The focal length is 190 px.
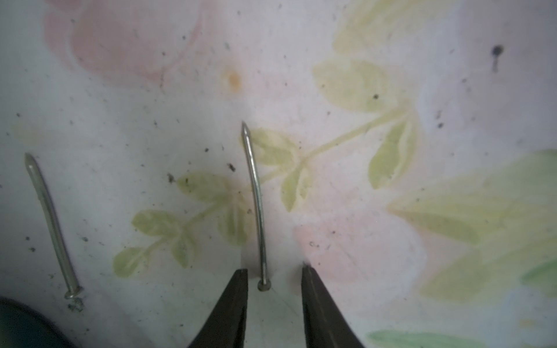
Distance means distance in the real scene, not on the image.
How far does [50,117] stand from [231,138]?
0.08 meters

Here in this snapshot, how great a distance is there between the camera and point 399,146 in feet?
0.25

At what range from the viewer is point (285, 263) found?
9.7cm

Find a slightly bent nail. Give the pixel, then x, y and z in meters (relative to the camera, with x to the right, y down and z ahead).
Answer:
(256, 196), at (-0.008, 0.011, 0.088)

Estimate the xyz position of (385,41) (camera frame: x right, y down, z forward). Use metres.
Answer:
(0.038, -0.042, 0.068)

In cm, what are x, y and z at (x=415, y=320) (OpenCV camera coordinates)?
(7.3, 7.3, 10.1)

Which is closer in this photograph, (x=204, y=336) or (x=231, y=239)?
(x=204, y=336)

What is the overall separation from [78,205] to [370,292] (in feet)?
0.49

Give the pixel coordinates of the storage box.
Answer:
[18, 325]

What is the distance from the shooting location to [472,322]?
3.87 inches

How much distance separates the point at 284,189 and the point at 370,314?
79 mm

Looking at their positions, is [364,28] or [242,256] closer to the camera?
[364,28]

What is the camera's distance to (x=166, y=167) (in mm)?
87

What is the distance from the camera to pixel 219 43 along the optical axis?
0.236 feet

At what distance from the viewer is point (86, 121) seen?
0.276 ft

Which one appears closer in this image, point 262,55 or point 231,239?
point 262,55

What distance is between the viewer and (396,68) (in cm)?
7.0

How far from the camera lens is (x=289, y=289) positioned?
3.99 inches

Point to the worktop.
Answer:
[392, 76]

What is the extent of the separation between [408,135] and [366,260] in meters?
0.06
